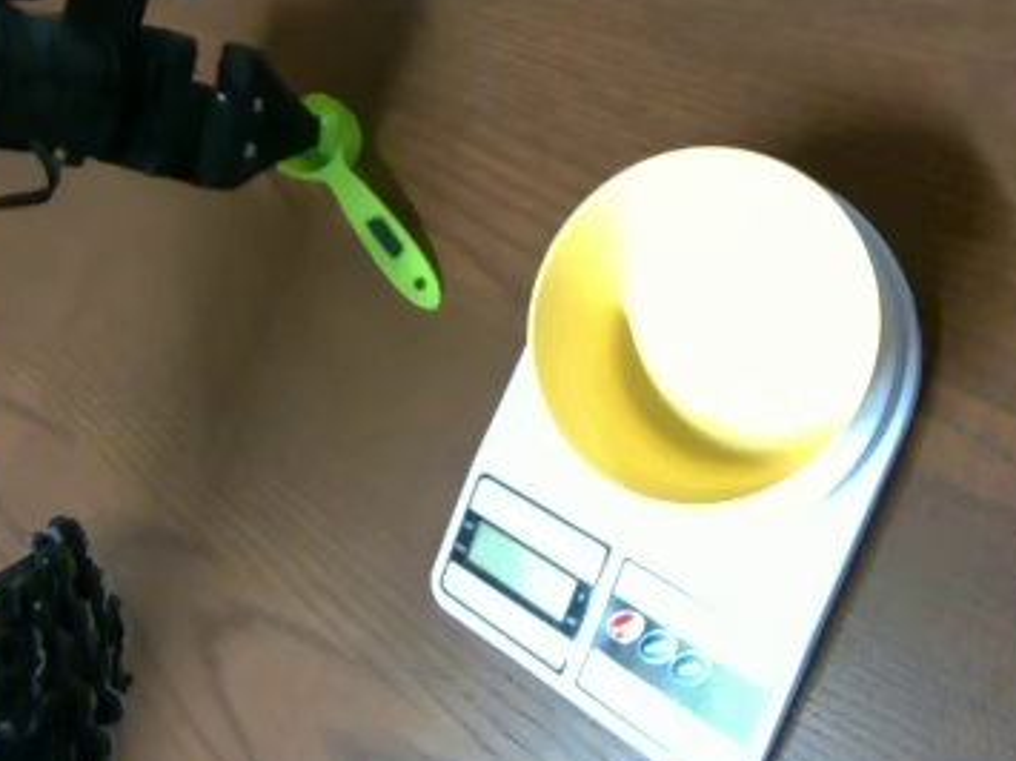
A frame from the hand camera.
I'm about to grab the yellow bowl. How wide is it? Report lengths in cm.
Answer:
11.8 centimetres
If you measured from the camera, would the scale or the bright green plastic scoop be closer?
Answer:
the scale
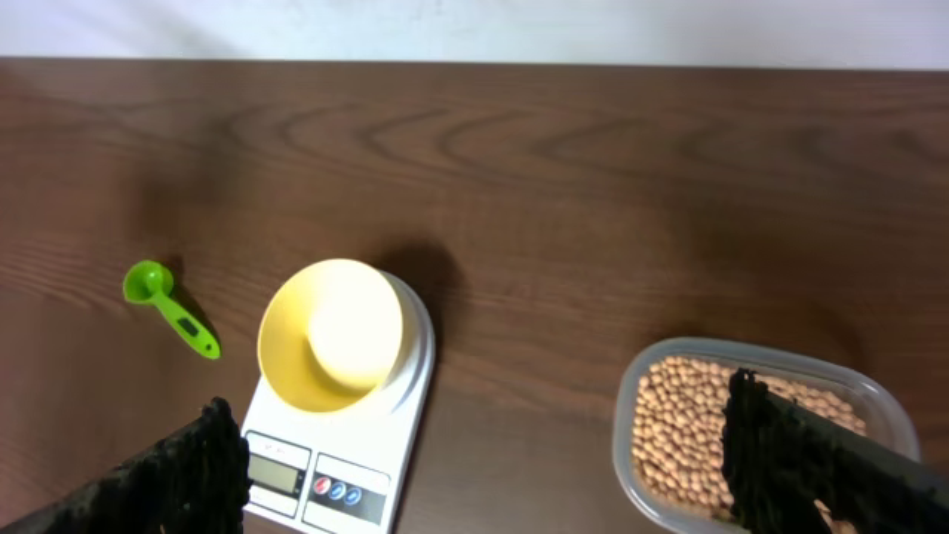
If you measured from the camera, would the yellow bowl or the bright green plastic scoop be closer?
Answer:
the yellow bowl
